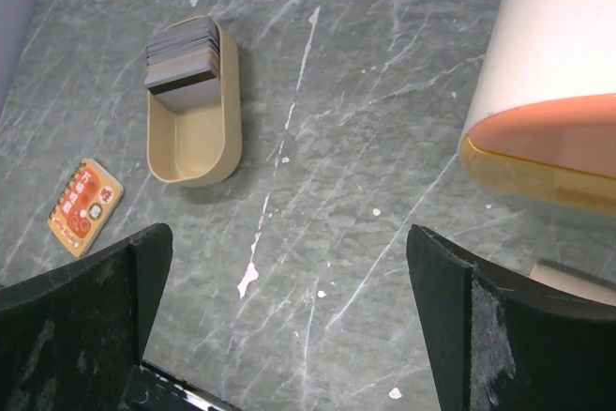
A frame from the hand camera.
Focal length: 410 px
Q: Can you confirm the oval tan tin tray near (195, 134) lies to the right of the end effector? Reply YES or NO.
A: NO.
Q: Along the tool's pointing axis, how far past the tip is the oval tan tin tray near (195, 134)?
A: ~27.3 cm.
